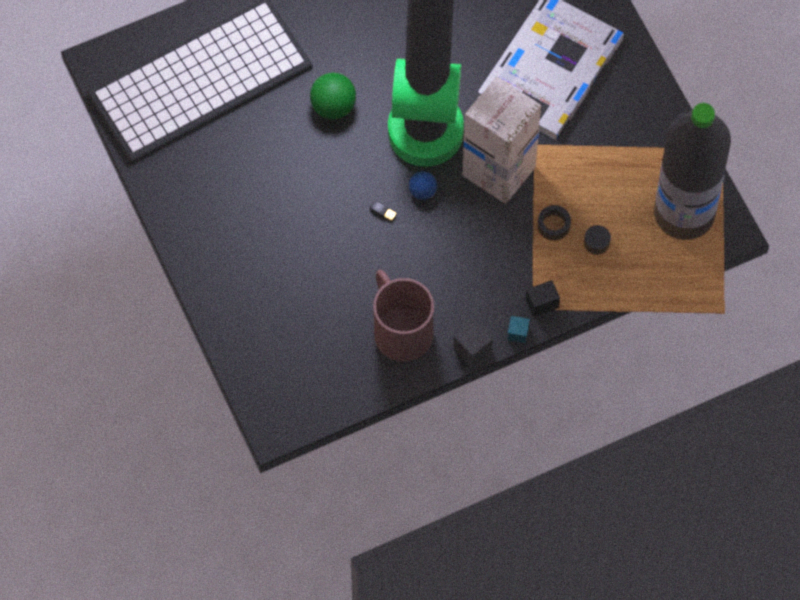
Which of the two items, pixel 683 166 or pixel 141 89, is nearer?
pixel 683 166

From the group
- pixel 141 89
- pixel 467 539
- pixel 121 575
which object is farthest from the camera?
pixel 121 575

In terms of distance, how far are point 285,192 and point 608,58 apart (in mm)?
510

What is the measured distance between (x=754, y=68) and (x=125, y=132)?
1.359 m

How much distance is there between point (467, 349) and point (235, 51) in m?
0.581

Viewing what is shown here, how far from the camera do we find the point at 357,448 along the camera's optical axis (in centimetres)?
515.8

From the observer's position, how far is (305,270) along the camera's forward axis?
4.463 m

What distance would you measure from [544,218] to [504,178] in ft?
0.320

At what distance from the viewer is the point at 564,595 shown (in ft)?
13.800

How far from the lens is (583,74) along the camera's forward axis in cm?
456.4

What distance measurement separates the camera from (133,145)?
178.07 inches

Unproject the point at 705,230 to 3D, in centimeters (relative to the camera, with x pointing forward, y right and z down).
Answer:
(447.4, 43.2, -9.8)

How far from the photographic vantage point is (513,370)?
5.212 metres

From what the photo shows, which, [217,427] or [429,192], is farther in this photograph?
[217,427]

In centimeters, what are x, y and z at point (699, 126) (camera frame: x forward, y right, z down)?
(421.9, 39.9, -23.1)

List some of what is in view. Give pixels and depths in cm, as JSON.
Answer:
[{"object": "book", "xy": [556, 60], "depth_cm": 457.3}, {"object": "block", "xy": [542, 298], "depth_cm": 440.5}]

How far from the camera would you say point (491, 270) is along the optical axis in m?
4.463

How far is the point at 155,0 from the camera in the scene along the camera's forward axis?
18.012ft
